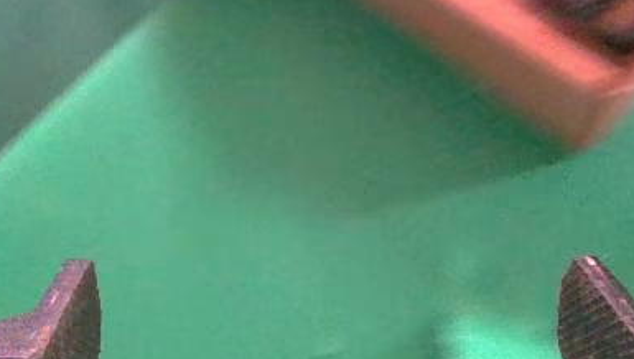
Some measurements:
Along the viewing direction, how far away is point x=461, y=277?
29.3cm.
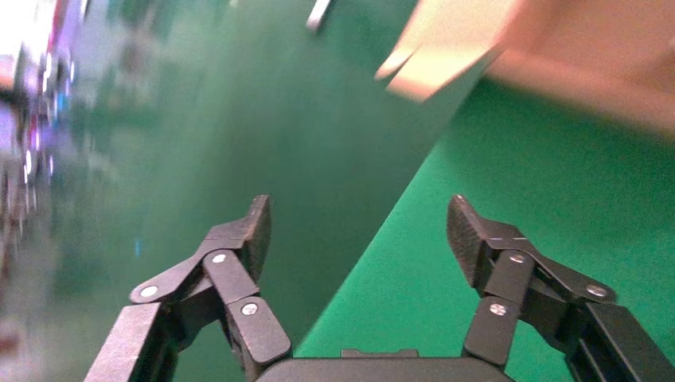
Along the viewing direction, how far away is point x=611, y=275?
23.8cm.
